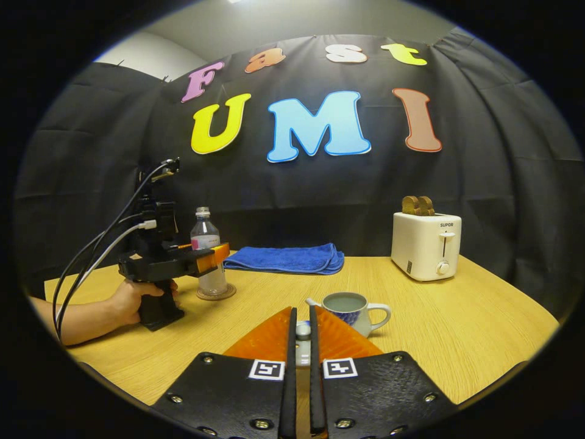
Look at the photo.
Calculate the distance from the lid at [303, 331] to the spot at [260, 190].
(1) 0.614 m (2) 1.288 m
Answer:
(1)
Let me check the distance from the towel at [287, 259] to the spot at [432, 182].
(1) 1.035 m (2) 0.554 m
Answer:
(2)
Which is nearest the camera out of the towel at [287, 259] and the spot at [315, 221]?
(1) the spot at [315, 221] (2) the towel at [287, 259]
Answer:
(2)
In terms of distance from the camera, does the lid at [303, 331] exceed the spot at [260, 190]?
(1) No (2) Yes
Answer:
(1)
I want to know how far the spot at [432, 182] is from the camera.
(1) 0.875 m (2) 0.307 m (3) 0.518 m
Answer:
(3)
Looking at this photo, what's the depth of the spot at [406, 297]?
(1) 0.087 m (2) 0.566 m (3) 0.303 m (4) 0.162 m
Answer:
(3)
